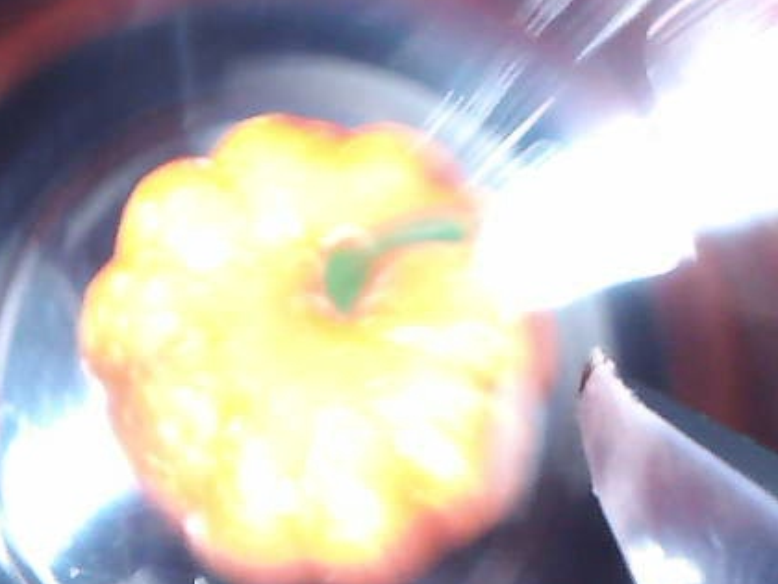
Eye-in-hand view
### Tell me whether the hand should shift up or down, as the wrist camera sees it, to point at the orange pumpkin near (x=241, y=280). Tell me briefly.
Up, toward the orange pumpkin.

### how far left or right do the fingers have to go to be in line with the orange pumpkin
Tell me briefly.
My estimate is 0.8 centimeters left.

